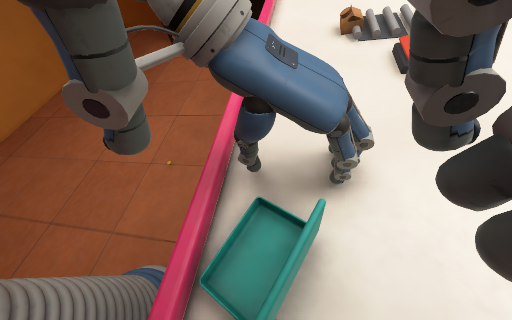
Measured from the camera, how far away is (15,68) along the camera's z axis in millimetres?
2495

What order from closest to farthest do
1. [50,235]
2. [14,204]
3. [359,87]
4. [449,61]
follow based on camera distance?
[449,61] → [359,87] → [50,235] → [14,204]

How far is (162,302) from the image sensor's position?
0.258 metres

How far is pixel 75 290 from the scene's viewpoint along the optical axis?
63.1 centimetres

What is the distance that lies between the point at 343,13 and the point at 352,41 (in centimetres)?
8.9

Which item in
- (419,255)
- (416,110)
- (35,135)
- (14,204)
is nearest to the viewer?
(416,110)

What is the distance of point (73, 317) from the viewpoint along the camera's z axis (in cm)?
57.2

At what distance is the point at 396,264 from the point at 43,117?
3.744 meters

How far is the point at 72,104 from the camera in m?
0.100

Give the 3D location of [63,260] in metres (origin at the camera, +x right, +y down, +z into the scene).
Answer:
(-1.316, 0.687, 1.391)

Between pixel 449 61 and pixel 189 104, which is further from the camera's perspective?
pixel 189 104

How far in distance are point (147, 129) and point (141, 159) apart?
6.395 feet

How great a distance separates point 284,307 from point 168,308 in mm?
147

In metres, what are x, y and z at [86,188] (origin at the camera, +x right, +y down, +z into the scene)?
(-1.450, 0.244, 1.741)

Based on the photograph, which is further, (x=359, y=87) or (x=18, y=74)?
(x=18, y=74)

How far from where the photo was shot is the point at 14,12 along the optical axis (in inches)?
97.18

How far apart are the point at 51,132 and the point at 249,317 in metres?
3.175

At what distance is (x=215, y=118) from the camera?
198.1 centimetres

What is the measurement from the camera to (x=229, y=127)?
0.426 meters

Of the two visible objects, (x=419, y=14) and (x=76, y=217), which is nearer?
(x=419, y=14)

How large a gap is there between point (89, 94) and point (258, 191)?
30.2cm

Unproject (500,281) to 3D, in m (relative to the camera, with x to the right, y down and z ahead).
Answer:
(0.294, 0.146, 0.245)

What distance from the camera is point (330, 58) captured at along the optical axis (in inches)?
22.68
